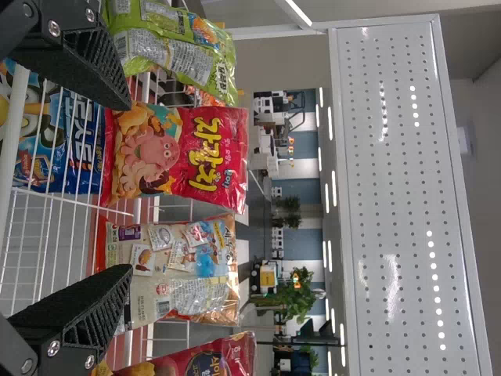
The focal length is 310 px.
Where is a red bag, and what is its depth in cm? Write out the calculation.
Pixel: (182, 152)
Edge pixels: (106, 153), (246, 161)
Size in pixels = √((246 - 106)² + (161 - 153)²) = 140 px
Actual size ≈ 21.0 cm
Depth = focal length × actual size / size in pixels = 310 × 21.0 / 140 = 46.5 cm
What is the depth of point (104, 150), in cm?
44.6
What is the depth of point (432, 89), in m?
0.499
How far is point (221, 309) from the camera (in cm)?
45.6
